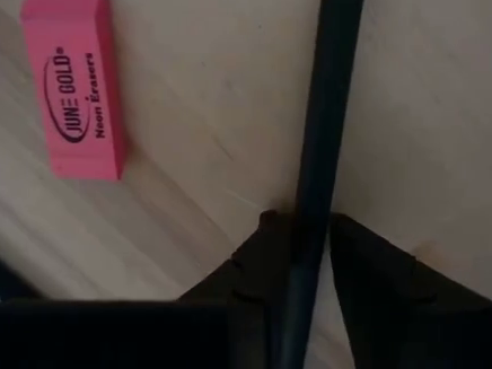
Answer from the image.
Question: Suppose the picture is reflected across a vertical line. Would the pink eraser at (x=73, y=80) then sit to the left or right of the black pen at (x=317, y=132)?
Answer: right

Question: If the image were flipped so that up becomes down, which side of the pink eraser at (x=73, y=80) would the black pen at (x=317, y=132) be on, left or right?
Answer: right

